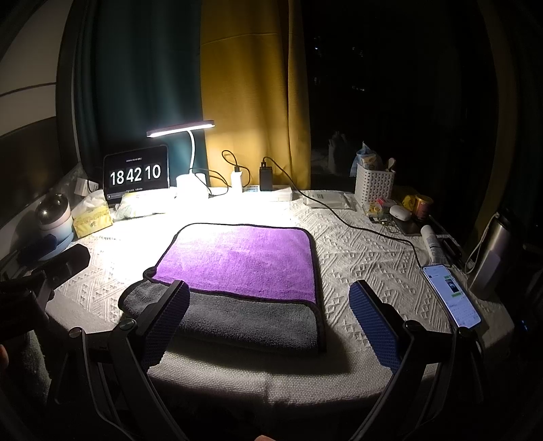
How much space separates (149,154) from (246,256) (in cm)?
51.2

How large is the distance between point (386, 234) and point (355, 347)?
0.308 metres

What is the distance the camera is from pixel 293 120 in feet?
1.831

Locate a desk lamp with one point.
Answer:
(181, 130)

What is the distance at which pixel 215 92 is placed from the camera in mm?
526

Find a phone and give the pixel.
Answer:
[451,295]

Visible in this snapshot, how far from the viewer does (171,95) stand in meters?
0.510

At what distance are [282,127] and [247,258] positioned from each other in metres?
0.418

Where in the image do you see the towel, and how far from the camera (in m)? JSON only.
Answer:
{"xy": [237, 261], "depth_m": 0.373}

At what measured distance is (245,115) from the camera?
1.854 feet

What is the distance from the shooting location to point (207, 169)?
2.156 feet

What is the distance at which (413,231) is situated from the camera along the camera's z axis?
17.13 inches

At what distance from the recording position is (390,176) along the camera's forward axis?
19.95 inches

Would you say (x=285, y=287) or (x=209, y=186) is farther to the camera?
(x=209, y=186)

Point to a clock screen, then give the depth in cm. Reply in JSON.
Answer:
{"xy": [135, 174], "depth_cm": 58.0}

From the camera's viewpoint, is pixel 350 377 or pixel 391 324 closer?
pixel 391 324

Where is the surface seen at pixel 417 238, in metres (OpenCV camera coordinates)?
(0.361, 0.038, 0.415)

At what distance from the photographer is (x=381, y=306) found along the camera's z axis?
0.265 feet

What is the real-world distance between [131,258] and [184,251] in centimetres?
12.3

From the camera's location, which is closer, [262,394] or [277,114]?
[262,394]

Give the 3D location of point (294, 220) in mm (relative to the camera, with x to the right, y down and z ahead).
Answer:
(62, -7, 510)
